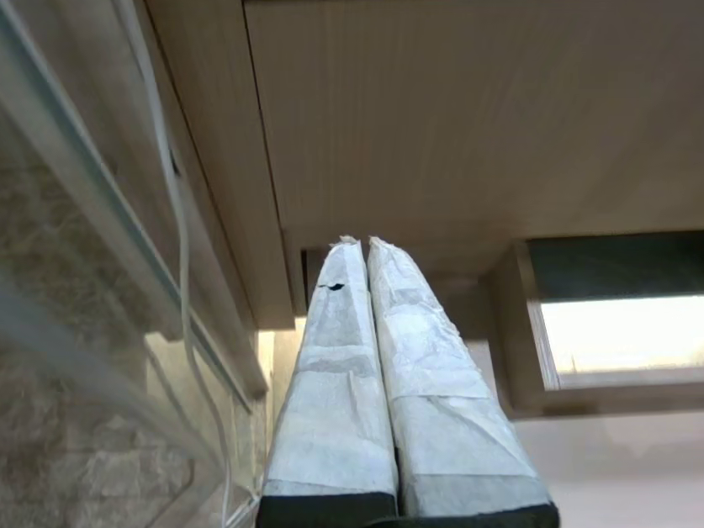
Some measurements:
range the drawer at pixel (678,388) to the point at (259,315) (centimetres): 49.5
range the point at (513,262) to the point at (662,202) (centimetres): 16.2
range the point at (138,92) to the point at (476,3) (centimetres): 19.8
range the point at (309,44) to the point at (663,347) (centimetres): 65.1
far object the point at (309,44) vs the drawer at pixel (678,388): drawer at pixel (678,388)
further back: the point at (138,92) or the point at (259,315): point at (259,315)
